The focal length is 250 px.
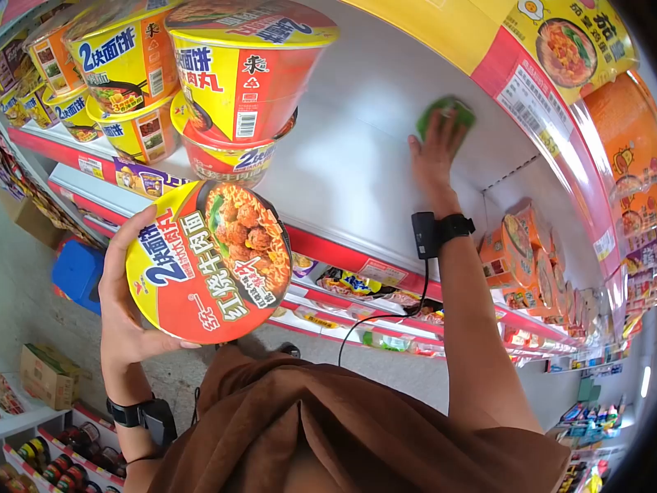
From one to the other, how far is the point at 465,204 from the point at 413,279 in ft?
0.673

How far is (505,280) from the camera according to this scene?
0.353 metres

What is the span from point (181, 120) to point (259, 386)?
254 millimetres

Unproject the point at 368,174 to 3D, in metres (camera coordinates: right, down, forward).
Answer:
(0.069, -0.122, 0.414)

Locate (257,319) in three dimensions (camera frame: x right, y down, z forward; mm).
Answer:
(-52, 55, 178)

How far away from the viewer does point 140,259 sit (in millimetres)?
159

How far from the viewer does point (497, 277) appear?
1.197 ft

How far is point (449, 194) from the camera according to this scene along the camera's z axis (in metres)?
0.374

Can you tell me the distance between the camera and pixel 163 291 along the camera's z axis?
0.525 ft

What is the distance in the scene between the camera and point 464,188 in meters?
0.467

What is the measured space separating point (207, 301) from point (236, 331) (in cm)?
3.1

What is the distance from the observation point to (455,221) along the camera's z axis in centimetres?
35.8

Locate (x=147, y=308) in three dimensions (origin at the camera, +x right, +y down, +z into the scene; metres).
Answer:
(-0.134, 0.048, 0.149)

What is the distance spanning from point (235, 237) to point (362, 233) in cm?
21.2

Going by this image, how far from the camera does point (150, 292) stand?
15.5cm

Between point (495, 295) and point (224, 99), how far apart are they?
0.577 m

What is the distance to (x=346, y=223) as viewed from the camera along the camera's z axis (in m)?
0.365

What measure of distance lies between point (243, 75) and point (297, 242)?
0.242 metres
